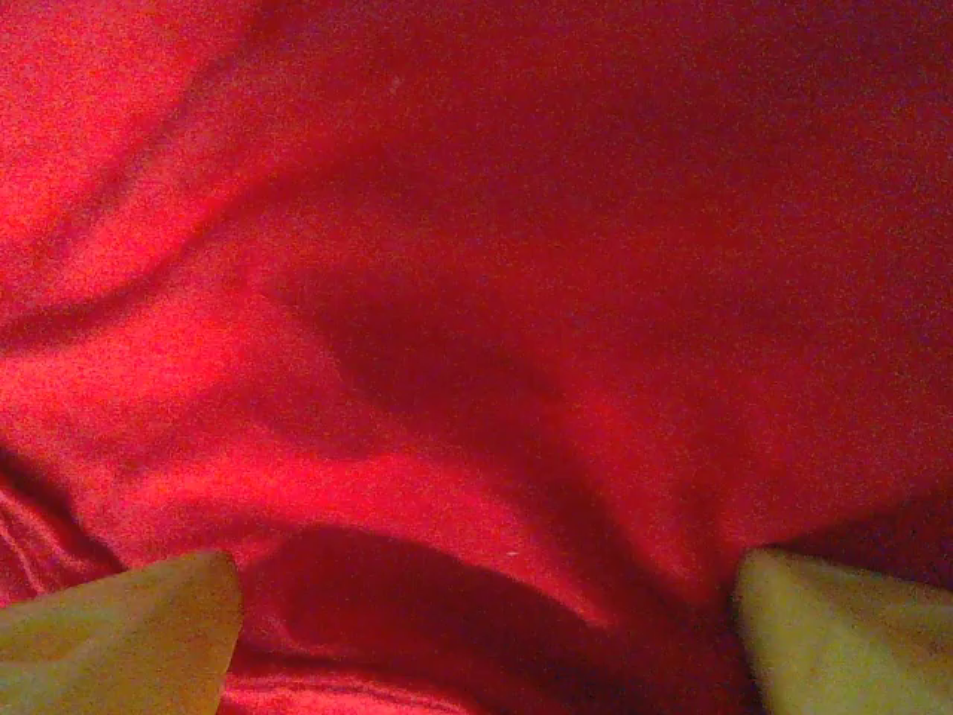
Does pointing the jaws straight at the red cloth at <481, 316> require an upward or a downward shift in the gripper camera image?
Up
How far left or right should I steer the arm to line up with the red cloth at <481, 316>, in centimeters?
Left: 0.1 centimeters
